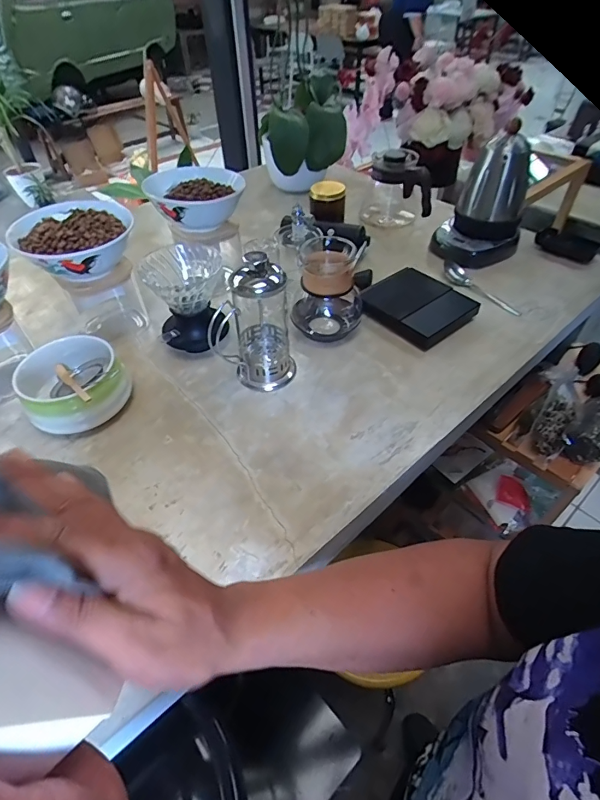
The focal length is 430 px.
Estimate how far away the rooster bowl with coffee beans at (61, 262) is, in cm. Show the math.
Opposite edges: (5, 238), (128, 238)
Actual span ≈ 17.1 cm
Apparent span = 128 − 5 = 123 px
Distance = focal length × actual span / apparent span = 430 × 17.1 / 123 = 59.8 cm
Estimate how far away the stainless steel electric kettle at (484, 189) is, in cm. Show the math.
Opposite edges: (519, 119), (441, 258)
Actual span ≈ 28.3 cm
Apparent span = √((519 − 441)² + (258 − 119)²) = 159 px
Distance = focal length × actual span / apparent span = 430 × 28.3 / 159 = 76.5 cm
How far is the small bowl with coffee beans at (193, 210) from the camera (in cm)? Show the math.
Opposite edges: (141, 187), (245, 187)
Actual span ≈ 16.4 cm
Apparent span = 245 − 141 = 104 px
Distance = focal length × actual span / apparent span = 430 × 16.4 / 104 = 67.8 cm
